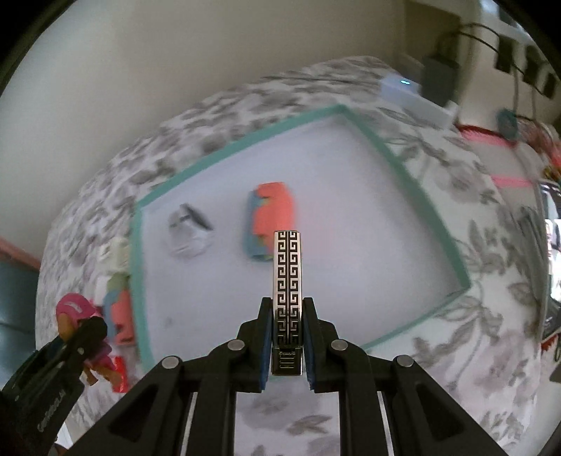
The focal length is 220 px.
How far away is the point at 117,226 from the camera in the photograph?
0.29m

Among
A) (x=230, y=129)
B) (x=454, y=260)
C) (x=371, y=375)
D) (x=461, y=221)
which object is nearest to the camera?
(x=371, y=375)

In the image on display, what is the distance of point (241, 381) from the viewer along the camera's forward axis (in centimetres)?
6.3

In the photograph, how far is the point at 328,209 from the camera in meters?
0.20

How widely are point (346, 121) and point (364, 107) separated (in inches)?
2.43

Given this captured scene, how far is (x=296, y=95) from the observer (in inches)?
11.05

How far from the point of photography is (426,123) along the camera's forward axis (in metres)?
0.21

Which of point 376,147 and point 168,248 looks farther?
point 168,248

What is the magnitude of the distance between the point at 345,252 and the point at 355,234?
0.02 metres

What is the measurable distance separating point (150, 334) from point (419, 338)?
0.853ft

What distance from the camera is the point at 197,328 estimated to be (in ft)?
0.62

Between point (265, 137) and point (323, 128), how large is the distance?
0.07 meters

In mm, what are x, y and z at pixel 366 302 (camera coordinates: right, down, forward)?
(66, 44, 160)

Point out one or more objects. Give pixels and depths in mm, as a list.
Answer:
- tray (245, 140): 223 mm

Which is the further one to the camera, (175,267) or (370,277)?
(175,267)

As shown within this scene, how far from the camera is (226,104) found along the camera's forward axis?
1.060 ft

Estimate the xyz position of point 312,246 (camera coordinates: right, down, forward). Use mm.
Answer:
(24, -1, 187)

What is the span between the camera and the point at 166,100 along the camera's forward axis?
36.0 centimetres
